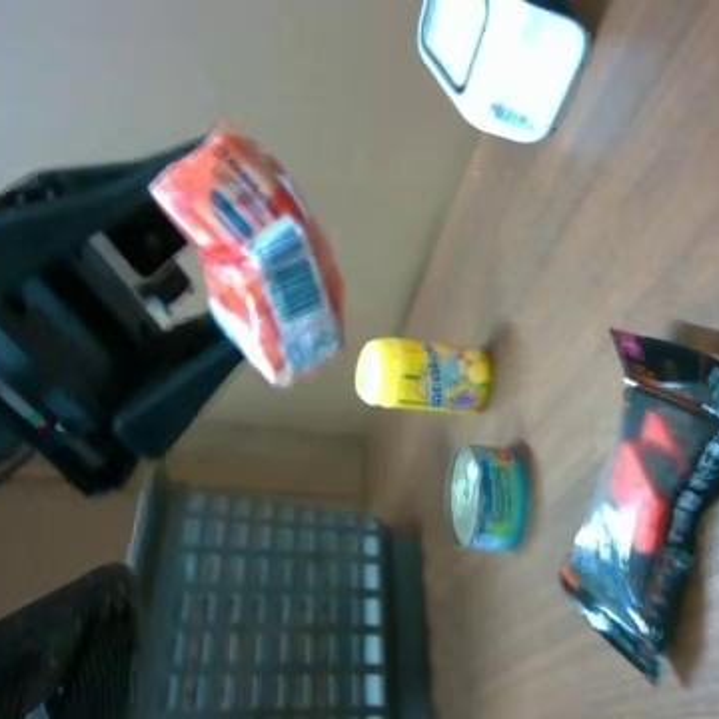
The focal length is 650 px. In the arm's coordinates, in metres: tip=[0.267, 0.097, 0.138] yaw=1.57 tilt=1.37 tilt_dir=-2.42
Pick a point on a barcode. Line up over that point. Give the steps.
Barcode: at (300, 278)
Where the gripper would land: right of the picture
Offset right in the picture ~ -0.063 m
Offset up in the picture ~ 0.084 m
Picture right, in the arm's axes = (cos(yaw), sin(yaw)) = (cos(1.57), sin(1.57)) = (0.001, 1.000)
Picture up, in the arm's axes = (-sin(yaw), cos(yaw)) = (-1.000, 0.001)
Move = offset right * picture right + offset up * picture up = -0.063 * (0.001, 1.000) + 0.084 * (-1.000, 0.001) = (-0.084, -0.063) m
Goal = tip + move = (0.267, 0.097) + (-0.084, -0.063) = (0.183, 0.034) m
Length of the move = sqrt((-0.084)**2 + (-0.063)**2) = 0.105 m
Already lined up (within 0.02 m)? 0.105 >= 0.02, so no
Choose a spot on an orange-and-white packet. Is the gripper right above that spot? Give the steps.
Orange-and-white packet: at (248, 252)
Where the gripper would land: right of the picture
Offset right in the picture ~ -0.056 m
Offset up in the picture ~ 0.085 m
Picture right, in the arm's axes = (cos(yaw), sin(yaw)) = (cos(1.57), sin(1.57)) = (0.001, 1.000)
Picture up, in the arm's axes = (-sin(yaw), cos(yaw)) = (-1.000, 0.001)
Move = offset right * picture right + offset up * picture up = -0.056 * (0.001, 1.000) + 0.085 * (-1.000, 0.001) = (-0.085, -0.056) m
Goal = tip + move = (0.267, 0.097) + (-0.085, -0.056) = (0.182, 0.041) m
Length of the move = sqrt((-0.085)**2 + (-0.056)**2) = 0.102 m
Lined up (within 0.02 m)? 0.102 >= 0.02, so no
